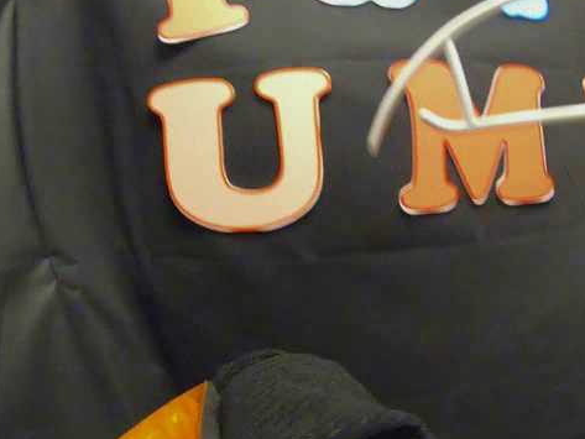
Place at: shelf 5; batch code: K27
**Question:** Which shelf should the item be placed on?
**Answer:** Shelf 5

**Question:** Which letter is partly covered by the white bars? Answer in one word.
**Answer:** M

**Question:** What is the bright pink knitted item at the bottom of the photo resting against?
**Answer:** The knitted item at the bottom is black, not bright pink.

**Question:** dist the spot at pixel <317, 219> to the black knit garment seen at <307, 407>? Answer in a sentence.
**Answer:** A string stretched from the spot at pixel <317, 219> to the black knit garment seen at <307, 407> would measure 60.8 cm.

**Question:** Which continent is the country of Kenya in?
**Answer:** Kenya is in Africa.

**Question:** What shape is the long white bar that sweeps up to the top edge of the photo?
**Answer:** A curved arc

